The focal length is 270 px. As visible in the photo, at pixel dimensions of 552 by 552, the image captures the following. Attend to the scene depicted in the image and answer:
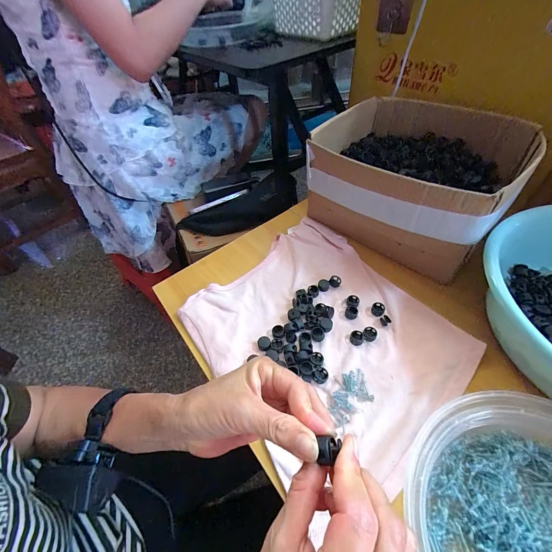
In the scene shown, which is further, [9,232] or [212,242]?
[9,232]

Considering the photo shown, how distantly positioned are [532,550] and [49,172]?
5.927ft

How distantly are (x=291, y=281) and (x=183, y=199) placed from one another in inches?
17.76

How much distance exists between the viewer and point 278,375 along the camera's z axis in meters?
0.22

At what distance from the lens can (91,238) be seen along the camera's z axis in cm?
137.2

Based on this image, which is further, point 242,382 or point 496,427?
point 496,427

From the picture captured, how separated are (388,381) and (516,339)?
0.14 m

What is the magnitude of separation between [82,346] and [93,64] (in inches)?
34.41

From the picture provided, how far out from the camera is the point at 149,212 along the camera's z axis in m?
0.70

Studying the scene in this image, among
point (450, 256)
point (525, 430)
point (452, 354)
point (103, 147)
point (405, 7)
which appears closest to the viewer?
point (525, 430)

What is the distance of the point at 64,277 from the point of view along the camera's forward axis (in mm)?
1172

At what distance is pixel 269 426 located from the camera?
0.19m

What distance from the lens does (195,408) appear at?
0.21 meters

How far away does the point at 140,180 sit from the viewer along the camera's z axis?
2.086 feet

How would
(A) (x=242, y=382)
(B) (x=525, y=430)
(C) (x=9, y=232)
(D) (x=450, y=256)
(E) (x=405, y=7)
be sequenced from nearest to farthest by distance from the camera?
(A) (x=242, y=382), (B) (x=525, y=430), (D) (x=450, y=256), (E) (x=405, y=7), (C) (x=9, y=232)

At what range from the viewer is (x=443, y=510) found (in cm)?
23.4

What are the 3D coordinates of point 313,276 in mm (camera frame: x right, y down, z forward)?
(59, 0, 418)

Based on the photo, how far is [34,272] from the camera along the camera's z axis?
1.20m

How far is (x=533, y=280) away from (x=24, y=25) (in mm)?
922

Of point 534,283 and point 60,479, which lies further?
point 534,283

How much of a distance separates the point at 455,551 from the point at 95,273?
1.36m

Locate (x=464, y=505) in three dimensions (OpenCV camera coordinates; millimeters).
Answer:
(162, 198, 234)

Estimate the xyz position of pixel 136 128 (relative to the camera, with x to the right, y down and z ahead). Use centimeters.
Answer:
(-30.7, -32.3, 57.6)
